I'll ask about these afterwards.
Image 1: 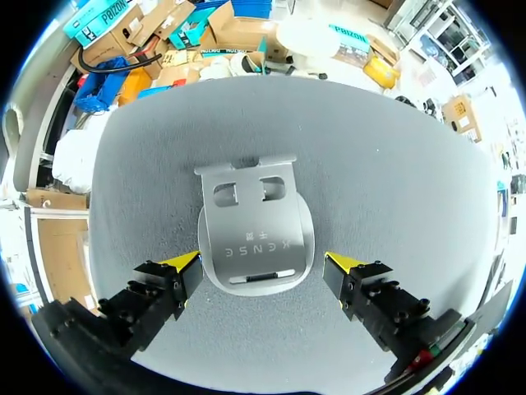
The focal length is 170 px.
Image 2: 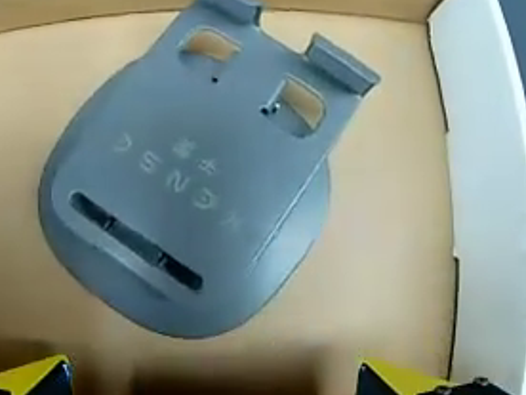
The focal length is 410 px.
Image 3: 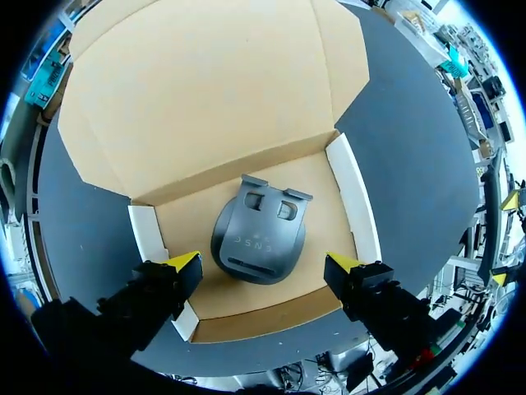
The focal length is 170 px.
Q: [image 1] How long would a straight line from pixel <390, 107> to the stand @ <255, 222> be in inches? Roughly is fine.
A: 7 inches
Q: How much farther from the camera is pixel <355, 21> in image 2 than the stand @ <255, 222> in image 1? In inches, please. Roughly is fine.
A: 1 inch
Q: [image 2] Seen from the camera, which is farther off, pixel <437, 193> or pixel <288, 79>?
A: Pixel <437, 193>
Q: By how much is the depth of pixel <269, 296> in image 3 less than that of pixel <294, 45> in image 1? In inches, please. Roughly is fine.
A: 17 inches
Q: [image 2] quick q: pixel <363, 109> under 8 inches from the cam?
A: Yes
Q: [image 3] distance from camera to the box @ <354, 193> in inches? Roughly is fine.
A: 5 inches
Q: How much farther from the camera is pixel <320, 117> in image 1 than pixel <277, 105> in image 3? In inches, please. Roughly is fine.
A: 1 inch
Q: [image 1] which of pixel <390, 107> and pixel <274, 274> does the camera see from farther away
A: Pixel <390, 107>
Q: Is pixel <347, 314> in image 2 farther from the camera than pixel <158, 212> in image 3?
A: No
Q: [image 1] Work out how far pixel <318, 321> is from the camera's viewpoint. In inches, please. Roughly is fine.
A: 5 inches
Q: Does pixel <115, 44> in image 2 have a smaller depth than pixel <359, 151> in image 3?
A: Yes
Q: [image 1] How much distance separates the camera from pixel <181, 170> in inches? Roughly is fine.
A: 5 inches
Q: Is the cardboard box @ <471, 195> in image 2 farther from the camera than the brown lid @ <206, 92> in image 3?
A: Yes
